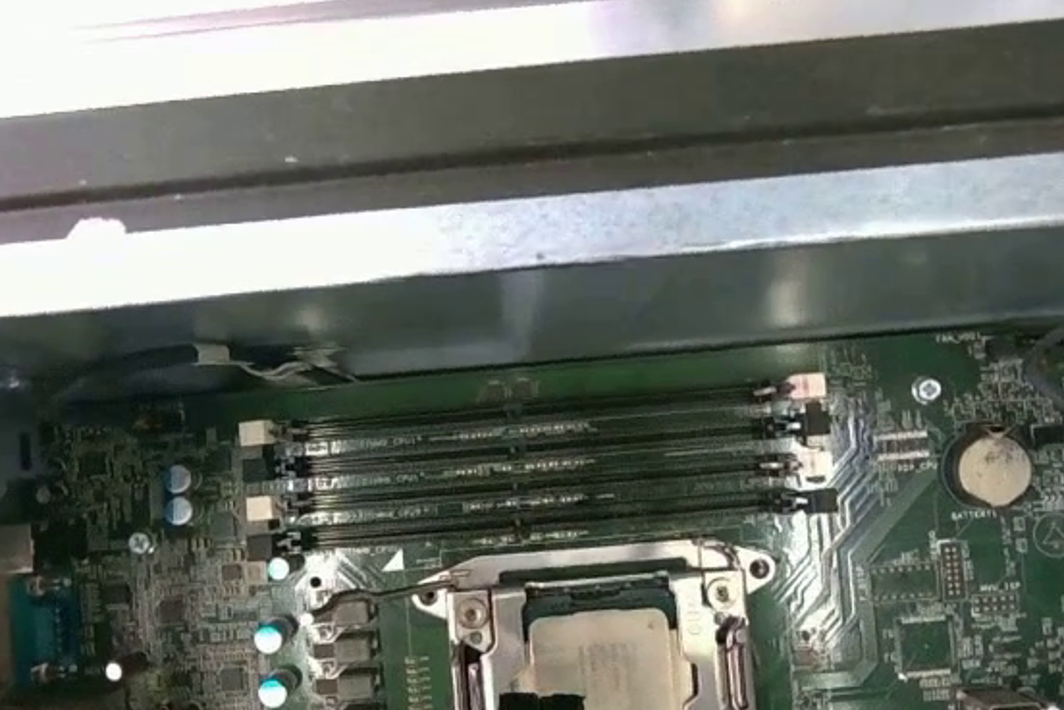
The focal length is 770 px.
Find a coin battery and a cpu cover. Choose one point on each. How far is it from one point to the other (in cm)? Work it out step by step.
Coin battery: at (989, 467), depth ≈ 21.0 cm
Cpu cover: at (477, 670), depth ≈ 21.3 cm
Gap in the image plane ≈ 15.3 cm
Depth gap = 21.3 - 21.0 = 0.3 cm
Total distance = sqrt(gap in the image plane^2 + depth gap^2) = sqrt(15.3^2 + 0.3^2) = 15.3 cm
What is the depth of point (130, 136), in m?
0.070
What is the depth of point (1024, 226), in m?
0.071
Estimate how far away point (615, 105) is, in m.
0.069
